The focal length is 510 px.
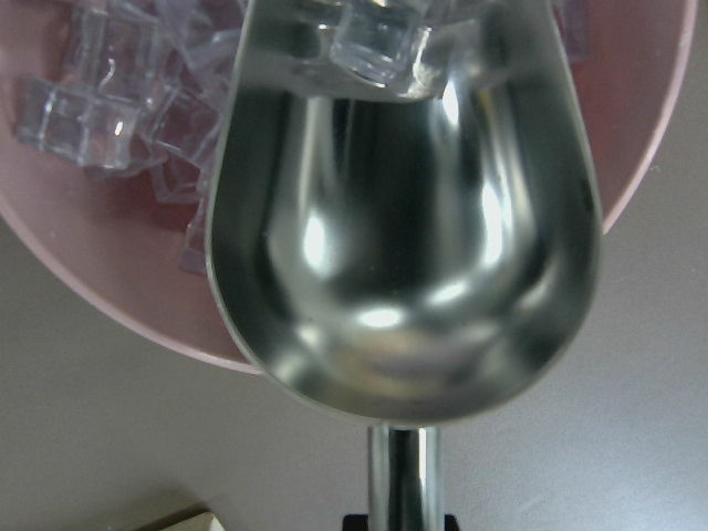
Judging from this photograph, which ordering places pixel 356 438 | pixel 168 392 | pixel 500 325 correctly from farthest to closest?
pixel 356 438 → pixel 168 392 → pixel 500 325

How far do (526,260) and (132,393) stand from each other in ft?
0.70

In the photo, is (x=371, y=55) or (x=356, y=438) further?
(x=356, y=438)

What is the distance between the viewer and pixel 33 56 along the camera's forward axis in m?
0.15

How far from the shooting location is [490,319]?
0.14 m

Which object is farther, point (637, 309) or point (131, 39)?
point (637, 309)

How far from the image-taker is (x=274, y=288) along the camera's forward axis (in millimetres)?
135

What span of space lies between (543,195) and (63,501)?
0.30 metres

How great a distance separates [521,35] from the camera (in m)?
0.15

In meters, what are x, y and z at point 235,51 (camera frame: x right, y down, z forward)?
(-0.036, -0.064, 0.155)

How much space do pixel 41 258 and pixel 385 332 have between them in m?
0.10

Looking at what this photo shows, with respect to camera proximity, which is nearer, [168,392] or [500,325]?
[500,325]

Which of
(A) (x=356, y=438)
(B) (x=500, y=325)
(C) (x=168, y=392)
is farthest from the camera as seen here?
(A) (x=356, y=438)

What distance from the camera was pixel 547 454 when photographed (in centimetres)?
30.5

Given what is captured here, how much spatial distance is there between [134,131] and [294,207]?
2.38 inches

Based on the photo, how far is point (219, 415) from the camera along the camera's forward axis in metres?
0.27

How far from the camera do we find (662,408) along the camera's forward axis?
0.30 m

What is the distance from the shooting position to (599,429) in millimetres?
303

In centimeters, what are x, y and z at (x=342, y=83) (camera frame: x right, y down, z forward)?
(-0.4, -5.4, 15.2)

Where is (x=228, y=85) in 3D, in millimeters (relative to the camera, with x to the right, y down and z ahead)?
(-40, -56, 159)

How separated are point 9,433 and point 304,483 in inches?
6.23

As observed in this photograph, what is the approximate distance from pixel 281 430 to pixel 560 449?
0.17 m

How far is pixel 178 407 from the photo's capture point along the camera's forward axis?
270 millimetres
